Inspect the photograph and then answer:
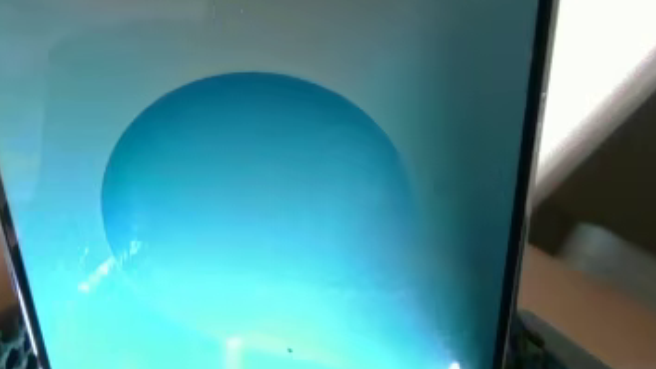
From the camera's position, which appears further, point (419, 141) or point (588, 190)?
point (588, 190)

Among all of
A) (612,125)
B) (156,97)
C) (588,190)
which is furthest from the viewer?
(588,190)

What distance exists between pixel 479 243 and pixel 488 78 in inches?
0.91

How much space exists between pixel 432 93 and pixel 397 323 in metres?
0.034

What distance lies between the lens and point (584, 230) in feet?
3.423

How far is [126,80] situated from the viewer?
0.071m

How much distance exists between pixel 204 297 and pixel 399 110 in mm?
38

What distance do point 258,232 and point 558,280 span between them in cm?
104.9

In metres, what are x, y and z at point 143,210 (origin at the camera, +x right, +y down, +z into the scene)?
(-0.025, 0.003, 0.079)

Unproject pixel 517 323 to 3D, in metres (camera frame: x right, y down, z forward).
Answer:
(0.027, 0.020, 0.092)

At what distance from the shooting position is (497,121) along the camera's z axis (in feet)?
0.254

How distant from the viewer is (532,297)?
1.038 meters

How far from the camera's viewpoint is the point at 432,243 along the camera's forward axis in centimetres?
8.4

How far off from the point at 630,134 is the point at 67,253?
706 mm

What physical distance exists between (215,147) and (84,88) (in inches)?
0.71

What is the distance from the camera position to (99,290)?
0.277ft

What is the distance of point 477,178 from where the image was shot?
81 millimetres

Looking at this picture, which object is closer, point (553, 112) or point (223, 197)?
point (223, 197)

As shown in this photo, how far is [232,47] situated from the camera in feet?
0.231

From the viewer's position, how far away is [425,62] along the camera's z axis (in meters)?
0.073

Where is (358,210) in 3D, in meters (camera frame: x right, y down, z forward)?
(0.004, 0.003, 0.081)

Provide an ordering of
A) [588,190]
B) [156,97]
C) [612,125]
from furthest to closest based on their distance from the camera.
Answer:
[588,190] > [612,125] > [156,97]
